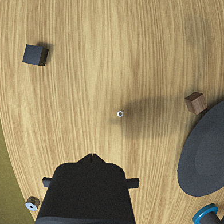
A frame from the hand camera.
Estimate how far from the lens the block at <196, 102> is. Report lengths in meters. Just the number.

0.243

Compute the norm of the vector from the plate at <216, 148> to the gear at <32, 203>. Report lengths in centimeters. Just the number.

43.9

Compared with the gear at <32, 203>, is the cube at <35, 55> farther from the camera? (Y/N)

N.

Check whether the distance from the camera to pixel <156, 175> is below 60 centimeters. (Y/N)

Y.

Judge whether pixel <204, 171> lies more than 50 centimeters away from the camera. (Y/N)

N.

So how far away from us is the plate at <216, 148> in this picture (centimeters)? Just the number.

30.1

